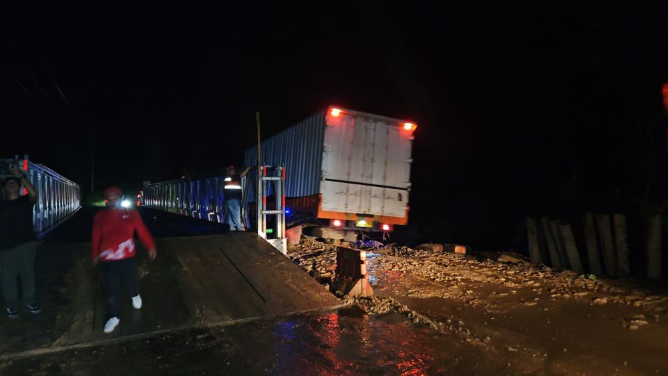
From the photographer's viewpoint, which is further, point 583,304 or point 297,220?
point 297,220

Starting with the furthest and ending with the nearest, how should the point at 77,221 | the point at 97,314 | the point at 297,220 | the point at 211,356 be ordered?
the point at 77,221 → the point at 297,220 → the point at 97,314 → the point at 211,356

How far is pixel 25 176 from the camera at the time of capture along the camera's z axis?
4.68 meters

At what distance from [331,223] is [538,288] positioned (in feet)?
16.3

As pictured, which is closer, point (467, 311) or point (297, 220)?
point (467, 311)

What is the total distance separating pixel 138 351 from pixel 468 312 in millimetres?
4220

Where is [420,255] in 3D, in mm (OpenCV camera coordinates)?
(2205, 1720, 10078)

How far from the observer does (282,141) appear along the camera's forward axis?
12820 mm

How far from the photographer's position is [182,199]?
17812 millimetres

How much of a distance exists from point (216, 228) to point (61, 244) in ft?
15.1

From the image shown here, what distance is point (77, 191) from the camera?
2670 centimetres

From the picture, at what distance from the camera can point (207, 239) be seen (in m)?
7.19

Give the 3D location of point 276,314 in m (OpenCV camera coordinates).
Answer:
(-0.72, 1.59, 4.96)

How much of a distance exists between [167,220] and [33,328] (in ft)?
40.0

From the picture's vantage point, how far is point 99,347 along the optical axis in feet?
13.3

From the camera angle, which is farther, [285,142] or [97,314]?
[285,142]

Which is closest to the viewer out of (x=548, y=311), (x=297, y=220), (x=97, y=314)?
(x=97, y=314)

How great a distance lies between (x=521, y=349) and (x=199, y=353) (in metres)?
3.39

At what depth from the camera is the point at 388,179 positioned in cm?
1036

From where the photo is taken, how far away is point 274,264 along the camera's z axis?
6395 millimetres

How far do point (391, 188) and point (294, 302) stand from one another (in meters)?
5.78

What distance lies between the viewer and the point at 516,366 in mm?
3891

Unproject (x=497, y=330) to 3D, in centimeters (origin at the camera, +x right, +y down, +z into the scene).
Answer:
(201, 176, 488)
